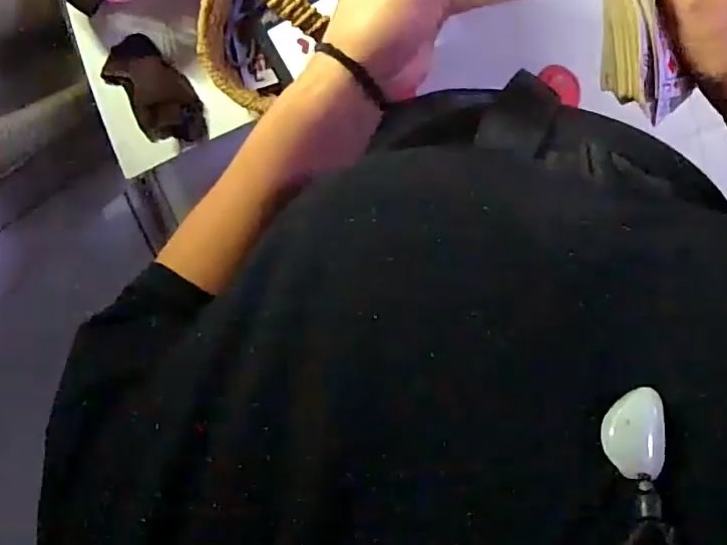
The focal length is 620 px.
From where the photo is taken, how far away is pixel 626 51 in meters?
0.245

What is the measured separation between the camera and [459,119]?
299mm

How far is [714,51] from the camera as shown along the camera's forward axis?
239 mm

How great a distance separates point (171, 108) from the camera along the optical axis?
26.94 inches

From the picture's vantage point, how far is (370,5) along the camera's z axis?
0.881 feet

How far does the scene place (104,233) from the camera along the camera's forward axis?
116.0cm

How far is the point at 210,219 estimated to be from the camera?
0.318 metres

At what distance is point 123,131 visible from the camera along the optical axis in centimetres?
69.2
